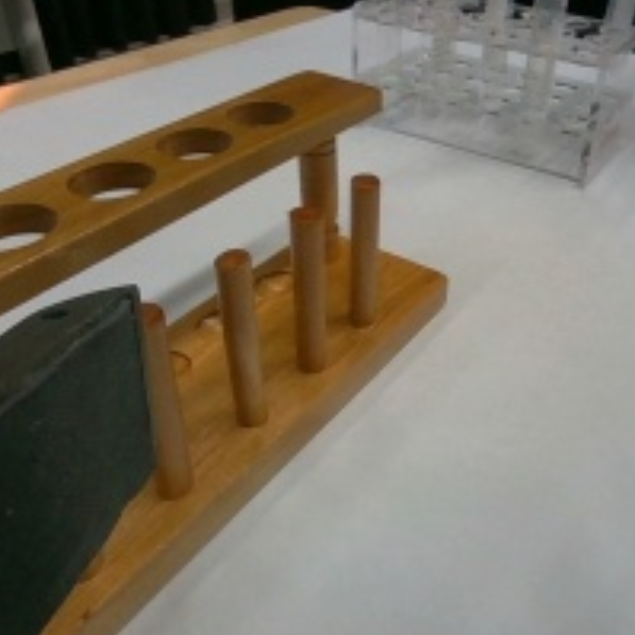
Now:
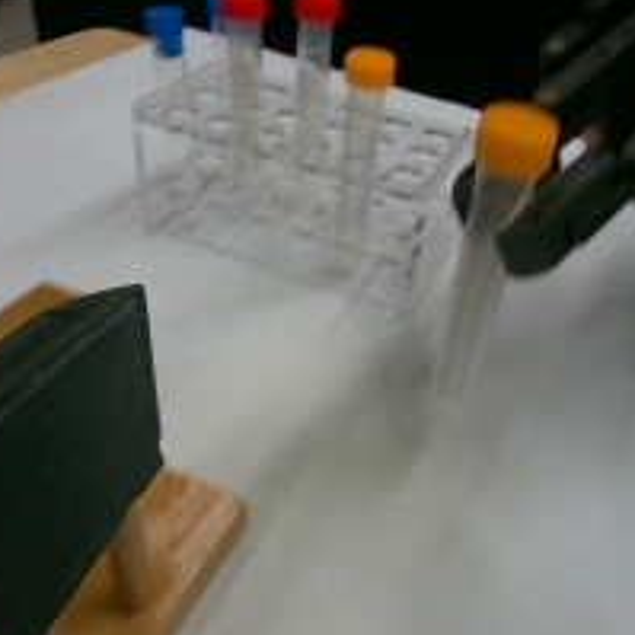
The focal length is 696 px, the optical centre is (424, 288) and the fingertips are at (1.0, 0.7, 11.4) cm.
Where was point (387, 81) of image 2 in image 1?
out of view
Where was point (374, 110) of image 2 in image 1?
out of view
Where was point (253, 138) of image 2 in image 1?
[453, 30]
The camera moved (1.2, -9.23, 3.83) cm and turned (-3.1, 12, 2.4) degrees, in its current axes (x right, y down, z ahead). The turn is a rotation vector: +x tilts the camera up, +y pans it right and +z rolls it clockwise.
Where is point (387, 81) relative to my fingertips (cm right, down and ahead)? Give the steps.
Same point in image 1: out of view, so can't triangulate
Depth: about 29.5 cm
Right of the camera = (x - centre x) * depth / focal length = (387 - 424) * 29.5 / 696 = -1.6 cm
Down from the camera = (y - centre y) * depth / focal length = (81 - 288) * 29.5 / 696 = -8.8 cm
From the fingertips = (right, down, depth) - fingertips = (-1.6, -8.8, 29.5) - (1.0, 0.7, 11.4) = (-2.6, -9.5, 18.1) cm
If I closed now, would that point be between the fingertips? no
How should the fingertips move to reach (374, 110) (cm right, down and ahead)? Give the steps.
Same point in image 1: out of view, so can't triangulate
Depth: about 30.3 cm
Right of the camera = (x - centre x) * depth / focal length = (374 - 424) * 30.3 / 696 = -2.2 cm
Down from the camera = (y - centre y) * depth / focal length = (110 - 288) * 30.3 / 696 = -7.7 cm
From the fingertips = (right, down, depth) - fingertips = (-2.2, -7.7, 30.3) - (1.0, 0.7, 11.4) = (-3.2, -8.4, 18.9) cm
If I closed now, would that point be between the fingertips? no
